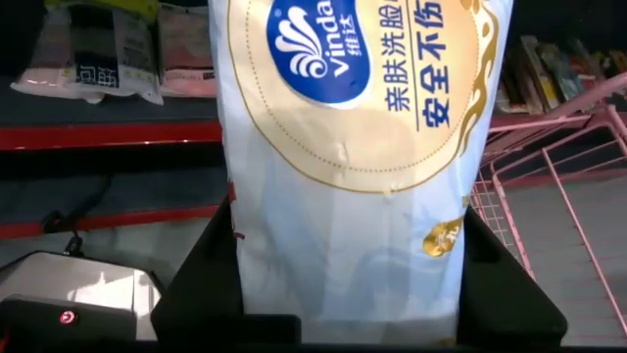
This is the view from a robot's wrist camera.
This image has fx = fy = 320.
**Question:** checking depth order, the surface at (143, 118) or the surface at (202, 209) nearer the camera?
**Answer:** The surface at (143, 118).

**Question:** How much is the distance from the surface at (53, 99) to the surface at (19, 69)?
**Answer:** 81 mm.

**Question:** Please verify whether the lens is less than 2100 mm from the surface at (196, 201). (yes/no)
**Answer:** Yes.

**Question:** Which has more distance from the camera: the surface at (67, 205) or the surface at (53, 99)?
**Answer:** The surface at (67, 205).

